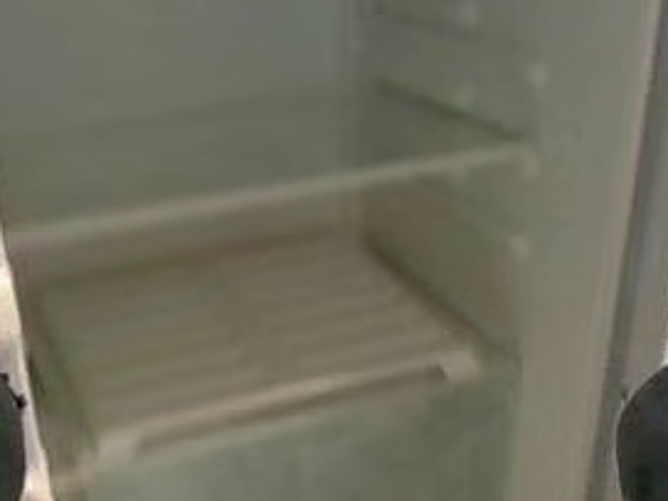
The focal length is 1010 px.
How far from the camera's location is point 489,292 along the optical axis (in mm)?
805

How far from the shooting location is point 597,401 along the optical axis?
0.716 meters

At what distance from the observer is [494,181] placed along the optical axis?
0.773 metres

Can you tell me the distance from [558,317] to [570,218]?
7.6cm

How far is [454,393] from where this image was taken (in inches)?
30.21

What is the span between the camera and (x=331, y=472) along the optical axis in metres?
0.760

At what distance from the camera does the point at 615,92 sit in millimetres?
658

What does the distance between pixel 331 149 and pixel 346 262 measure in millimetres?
104

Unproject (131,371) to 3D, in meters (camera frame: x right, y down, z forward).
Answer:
(-0.151, 0.091, 0.739)

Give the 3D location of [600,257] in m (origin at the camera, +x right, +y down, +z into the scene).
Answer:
(0.178, 0.007, 0.692)

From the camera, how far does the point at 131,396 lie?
2.324 feet

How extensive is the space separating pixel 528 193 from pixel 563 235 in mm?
43

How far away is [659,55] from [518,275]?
20.3 cm

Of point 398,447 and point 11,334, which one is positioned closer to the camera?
point 11,334

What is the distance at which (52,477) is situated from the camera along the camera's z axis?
0.650m

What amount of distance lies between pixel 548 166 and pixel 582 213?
0.045 meters

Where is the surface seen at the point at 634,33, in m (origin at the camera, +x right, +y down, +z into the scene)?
(0.181, -0.129, 0.638)

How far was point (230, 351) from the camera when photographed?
76.9 centimetres

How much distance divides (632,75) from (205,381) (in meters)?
0.351
